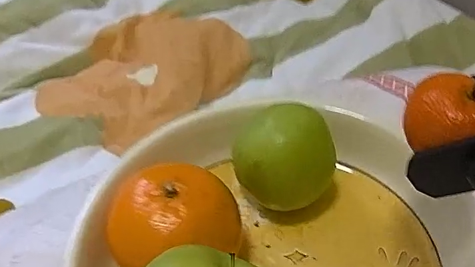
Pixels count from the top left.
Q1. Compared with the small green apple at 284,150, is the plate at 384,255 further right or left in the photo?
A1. Right

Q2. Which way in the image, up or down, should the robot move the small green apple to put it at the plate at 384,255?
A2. Down

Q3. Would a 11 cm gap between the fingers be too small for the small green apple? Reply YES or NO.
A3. NO

